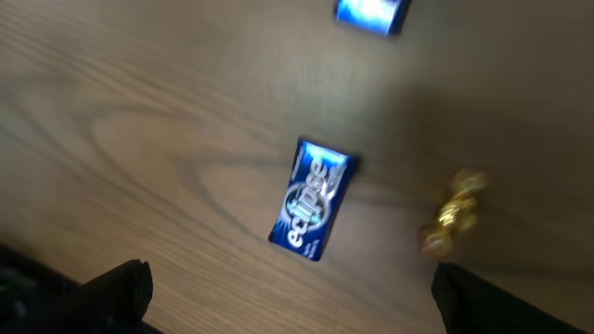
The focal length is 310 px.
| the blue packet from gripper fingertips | 3.6 inches |
